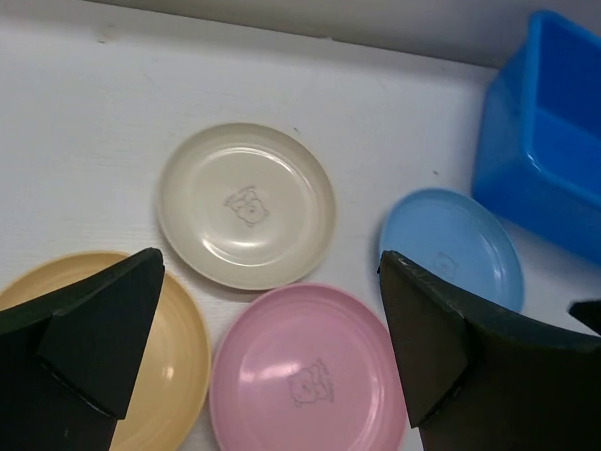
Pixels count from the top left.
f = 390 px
- gripper tip distance to the yellow plate at [169, 393]: 26 centimetres
- gripper advance to level with the pink plate at [305, 380]: 4 centimetres
- the pink plate at [305, 380] left or right of hand: right
